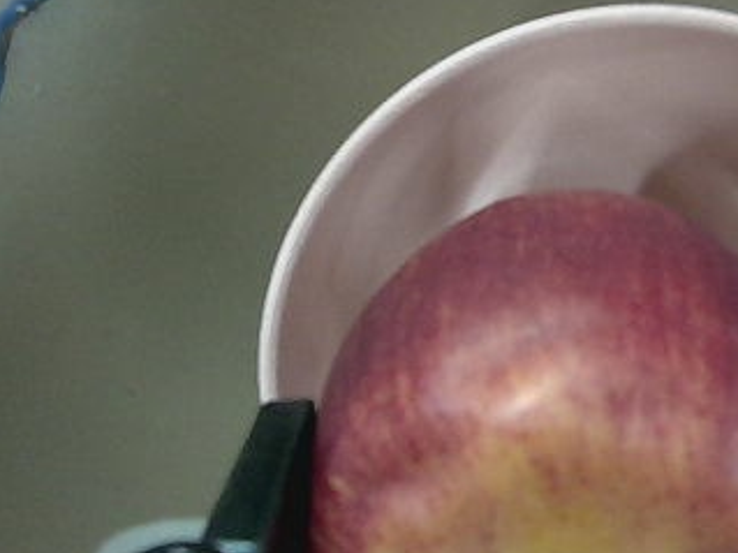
Looking at the point at (x=412, y=190) and the point at (x=350, y=410), what sits nearer the lens is the point at (x=350, y=410).
Measured point to point, the point at (x=274, y=352) and the point at (x=609, y=241) are 8 cm apart.
Relative to the camera, the point at (x=692, y=519) sits at a depth of 12 cm.
The point at (x=609, y=241) sits 14 cm from the camera.
The real-world distance between the point at (x=692, y=519) and the point at (x=8, y=491) is approximately 17 cm.
Looking through the camera, the point at (x=8, y=491) is about 25 cm away.
The point at (x=646, y=422) lies at roughly 12 cm from the camera.
The estimated depth of the point at (x=274, y=352) from the camera is 20 cm.
